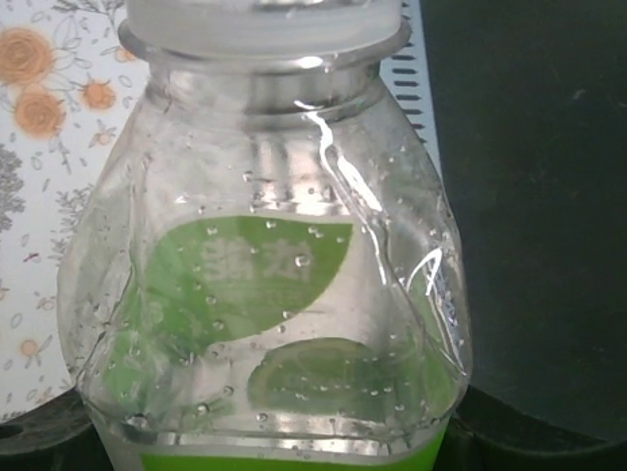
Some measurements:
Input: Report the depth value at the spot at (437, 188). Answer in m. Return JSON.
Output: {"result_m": 0.383}
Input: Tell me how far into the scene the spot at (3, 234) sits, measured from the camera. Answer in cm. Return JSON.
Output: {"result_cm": 30.3}
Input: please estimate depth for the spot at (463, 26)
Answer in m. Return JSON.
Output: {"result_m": 0.419}
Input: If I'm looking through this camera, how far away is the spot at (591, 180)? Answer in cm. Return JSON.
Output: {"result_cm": 41.1}
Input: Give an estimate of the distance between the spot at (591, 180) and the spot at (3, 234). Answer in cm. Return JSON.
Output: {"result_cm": 40.9}
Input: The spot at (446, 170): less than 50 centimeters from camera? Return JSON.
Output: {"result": true}
